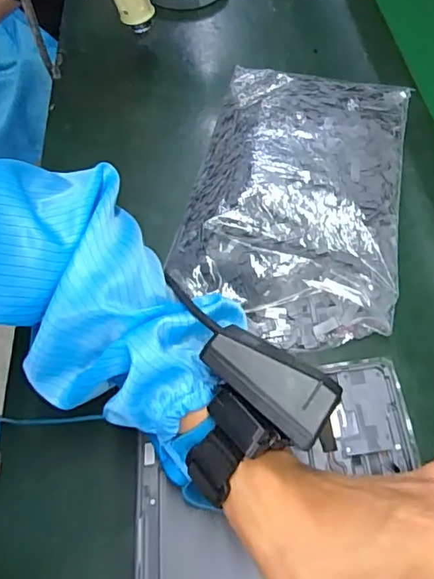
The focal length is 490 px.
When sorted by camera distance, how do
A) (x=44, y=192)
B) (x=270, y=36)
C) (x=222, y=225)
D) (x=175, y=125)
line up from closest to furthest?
1. (x=44, y=192)
2. (x=222, y=225)
3. (x=175, y=125)
4. (x=270, y=36)

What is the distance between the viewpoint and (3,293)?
29.0 centimetres

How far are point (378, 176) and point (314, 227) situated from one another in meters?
0.077

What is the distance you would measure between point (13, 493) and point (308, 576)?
0.672ft

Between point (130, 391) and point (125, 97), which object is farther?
point (125, 97)

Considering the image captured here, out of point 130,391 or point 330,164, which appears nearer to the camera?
point 130,391

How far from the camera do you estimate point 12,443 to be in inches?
14.79

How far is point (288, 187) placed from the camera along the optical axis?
0.400 meters

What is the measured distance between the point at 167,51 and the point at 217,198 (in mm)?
233

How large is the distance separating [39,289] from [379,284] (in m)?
0.242

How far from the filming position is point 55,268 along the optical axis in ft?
0.984

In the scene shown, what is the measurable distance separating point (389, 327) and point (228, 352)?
164 mm

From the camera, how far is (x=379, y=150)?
414mm

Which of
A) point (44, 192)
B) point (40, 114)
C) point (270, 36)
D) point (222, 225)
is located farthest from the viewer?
point (40, 114)

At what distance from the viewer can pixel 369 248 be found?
1.267 feet

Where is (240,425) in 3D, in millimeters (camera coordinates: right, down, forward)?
(14, 61, 267)

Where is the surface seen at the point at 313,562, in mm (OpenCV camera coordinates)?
(45, 113, 252)

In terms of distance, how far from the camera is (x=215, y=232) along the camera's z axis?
39.5 centimetres

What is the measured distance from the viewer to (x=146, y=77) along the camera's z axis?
20.15 inches

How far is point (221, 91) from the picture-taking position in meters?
0.485

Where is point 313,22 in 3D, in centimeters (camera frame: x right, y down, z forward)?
(12.0, -33.5, 54.0)

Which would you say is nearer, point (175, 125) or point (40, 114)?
point (175, 125)

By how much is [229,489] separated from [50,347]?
0.122 metres
